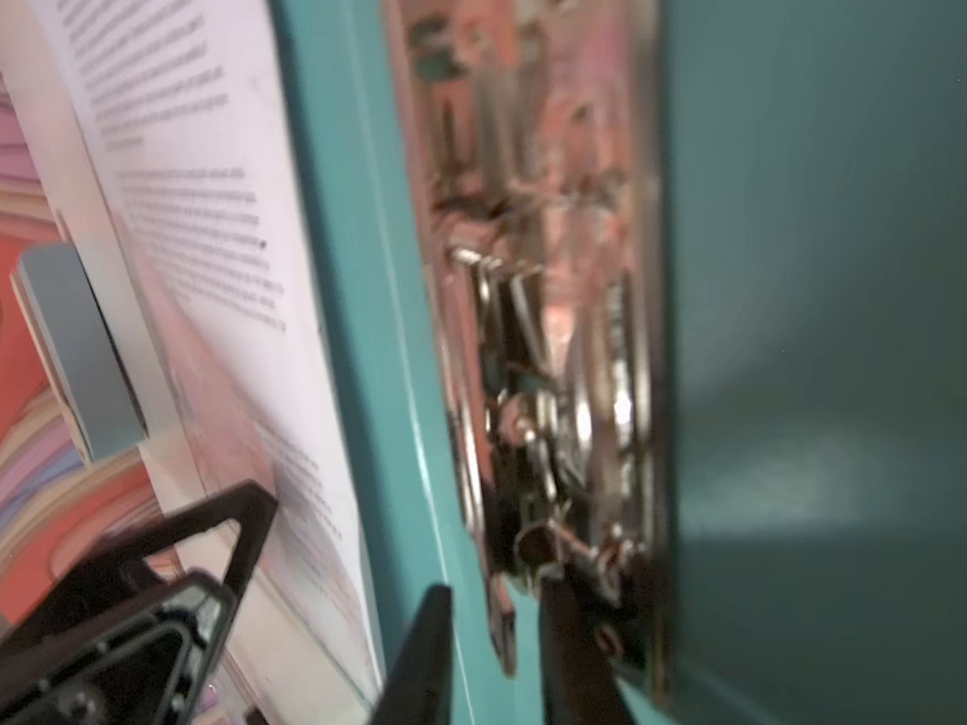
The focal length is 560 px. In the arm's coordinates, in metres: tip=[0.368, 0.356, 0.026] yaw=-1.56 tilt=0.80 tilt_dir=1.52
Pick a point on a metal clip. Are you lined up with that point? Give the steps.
Metal clip: pixel (534, 358)
Where the gripper would land, going straight down: (490, 609)
Error right in the image ≈ 0.004 m
Error up in the image ≈ 0.047 m
Image right, in the arm's axes = (cos(yaw), sin(yaw)) = (cos(-1.56), sin(-1.56)) = (0.011, -1.000)
Image up, in the arm's axes = (-sin(yaw), cos(yaw)) = (1.000, 0.011)
Move = error right * image right + error up * image up = 0.004 * (0.011, -1.000) + 0.047 * (1.000, 0.011) = (0.047, -0.003) m
Target = tip + move = (0.368, 0.356) + (0.047, -0.003) = (0.415, 0.353) m
Length of the move = sqrt(0.047^2 + (-0.003)^2) = 0.047 m
Lined up (within 0.02 m)? 0.047 >= 0.02, so no
